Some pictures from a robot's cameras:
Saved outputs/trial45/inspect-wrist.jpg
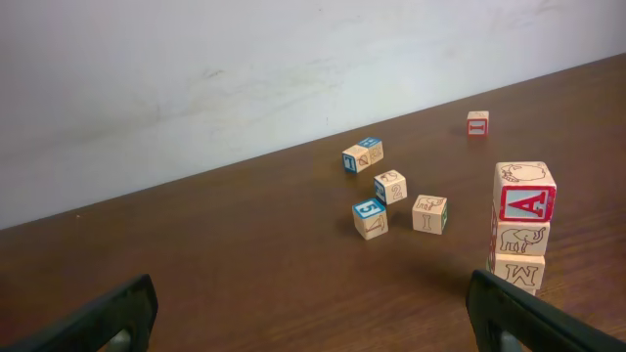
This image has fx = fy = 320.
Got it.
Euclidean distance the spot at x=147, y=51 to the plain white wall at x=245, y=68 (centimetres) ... 16
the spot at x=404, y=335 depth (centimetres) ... 26
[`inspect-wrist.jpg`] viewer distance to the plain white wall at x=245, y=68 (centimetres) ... 56
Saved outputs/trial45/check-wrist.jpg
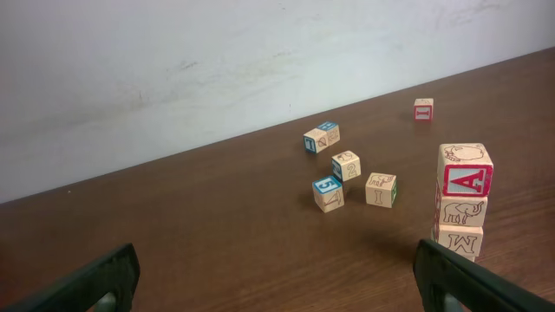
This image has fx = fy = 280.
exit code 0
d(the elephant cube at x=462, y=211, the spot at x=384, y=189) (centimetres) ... 12
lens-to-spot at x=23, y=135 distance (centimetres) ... 55
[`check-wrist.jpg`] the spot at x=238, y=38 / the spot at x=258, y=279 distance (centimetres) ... 45
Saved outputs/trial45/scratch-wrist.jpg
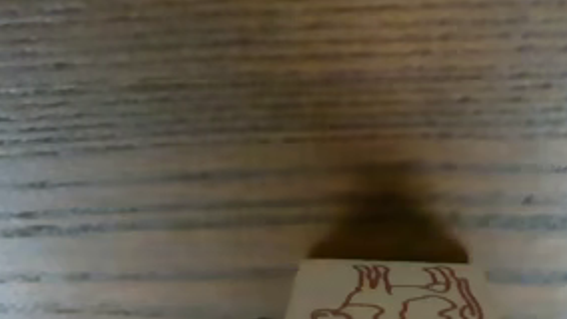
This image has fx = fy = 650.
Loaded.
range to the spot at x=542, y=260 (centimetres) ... 11
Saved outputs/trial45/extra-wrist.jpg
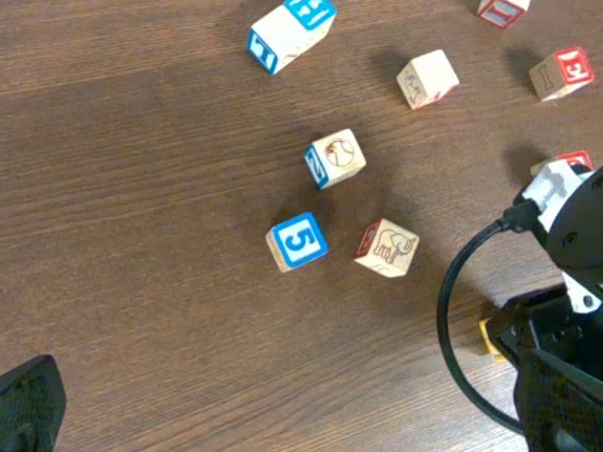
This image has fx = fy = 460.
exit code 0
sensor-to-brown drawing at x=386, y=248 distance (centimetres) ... 32
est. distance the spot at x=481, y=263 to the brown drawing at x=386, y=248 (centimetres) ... 10
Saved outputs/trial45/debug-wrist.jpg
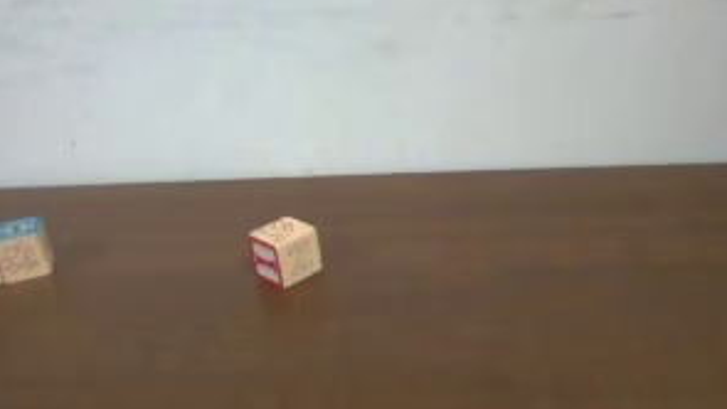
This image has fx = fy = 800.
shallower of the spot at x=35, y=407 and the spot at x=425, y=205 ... spot at x=35, y=407
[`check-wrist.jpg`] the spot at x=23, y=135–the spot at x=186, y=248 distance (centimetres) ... 46
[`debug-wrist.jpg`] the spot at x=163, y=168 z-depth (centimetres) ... 68
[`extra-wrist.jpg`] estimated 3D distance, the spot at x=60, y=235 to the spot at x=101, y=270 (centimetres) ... 4
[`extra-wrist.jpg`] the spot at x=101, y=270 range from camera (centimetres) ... 31
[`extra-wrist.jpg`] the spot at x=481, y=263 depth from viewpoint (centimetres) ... 37
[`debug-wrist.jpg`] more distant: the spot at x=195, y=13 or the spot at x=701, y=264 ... spot at x=195, y=13
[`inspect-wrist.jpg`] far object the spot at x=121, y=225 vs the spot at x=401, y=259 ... spot at x=121, y=225
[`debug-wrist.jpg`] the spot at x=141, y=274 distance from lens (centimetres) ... 54
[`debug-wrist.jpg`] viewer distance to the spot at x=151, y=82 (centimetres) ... 65
